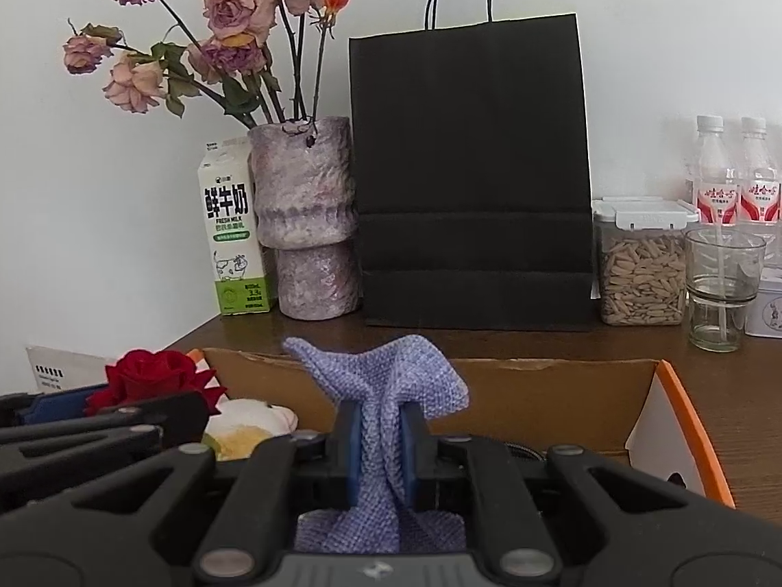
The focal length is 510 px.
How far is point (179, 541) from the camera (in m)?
0.065
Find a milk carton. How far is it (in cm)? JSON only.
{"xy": [242, 265], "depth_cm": 64.7}
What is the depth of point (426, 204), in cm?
53.0
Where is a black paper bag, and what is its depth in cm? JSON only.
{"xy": [467, 120], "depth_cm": 49.3}
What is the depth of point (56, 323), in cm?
98.1
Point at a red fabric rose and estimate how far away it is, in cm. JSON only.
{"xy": [140, 374], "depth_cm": 19.0}
